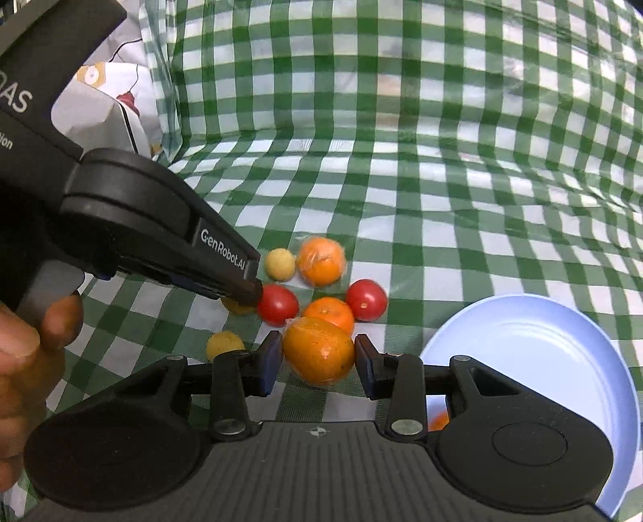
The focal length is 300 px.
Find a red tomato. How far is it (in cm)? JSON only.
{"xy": [367, 300], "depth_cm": 20.7}
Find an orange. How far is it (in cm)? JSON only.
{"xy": [320, 352], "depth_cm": 12.5}
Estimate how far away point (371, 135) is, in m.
0.404
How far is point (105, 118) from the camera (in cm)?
28.4
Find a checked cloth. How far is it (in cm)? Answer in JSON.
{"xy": [465, 143], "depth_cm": 37.8}
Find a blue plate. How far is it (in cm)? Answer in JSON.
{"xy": [530, 337], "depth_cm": 18.3}
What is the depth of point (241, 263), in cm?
11.3
